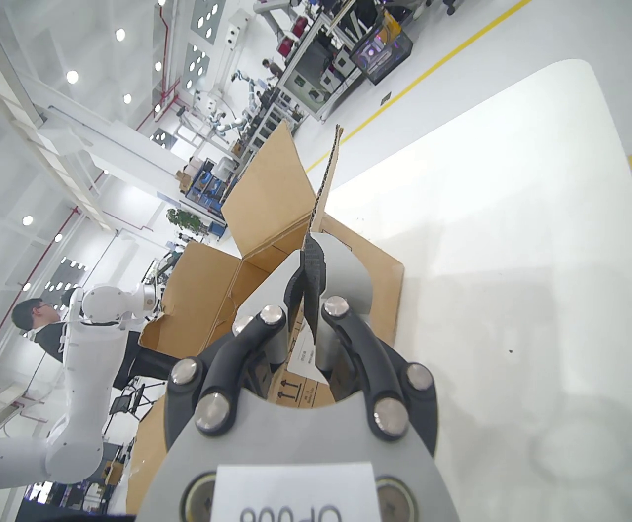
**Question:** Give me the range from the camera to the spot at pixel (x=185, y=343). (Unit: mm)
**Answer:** 413 millimetres

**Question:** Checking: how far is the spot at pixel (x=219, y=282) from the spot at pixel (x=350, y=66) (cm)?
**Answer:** 347.7 centimetres

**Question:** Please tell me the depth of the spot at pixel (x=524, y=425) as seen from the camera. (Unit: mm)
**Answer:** 164 millimetres

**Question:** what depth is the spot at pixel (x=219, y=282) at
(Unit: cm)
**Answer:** 46.2 centimetres

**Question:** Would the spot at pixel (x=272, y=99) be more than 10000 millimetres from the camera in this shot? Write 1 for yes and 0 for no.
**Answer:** 0

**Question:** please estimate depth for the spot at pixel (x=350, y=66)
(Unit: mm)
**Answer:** 2891 millimetres

